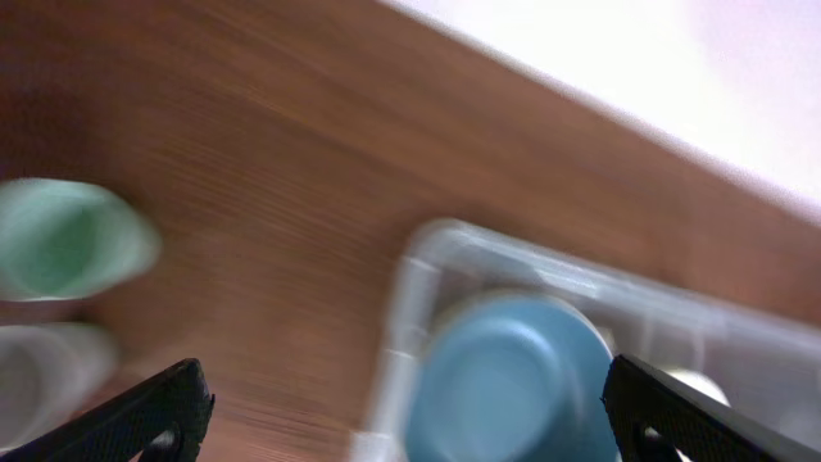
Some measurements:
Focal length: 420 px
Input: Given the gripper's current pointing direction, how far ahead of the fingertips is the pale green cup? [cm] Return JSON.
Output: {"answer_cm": 21.5}
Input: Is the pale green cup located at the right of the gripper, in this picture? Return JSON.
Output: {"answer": false}
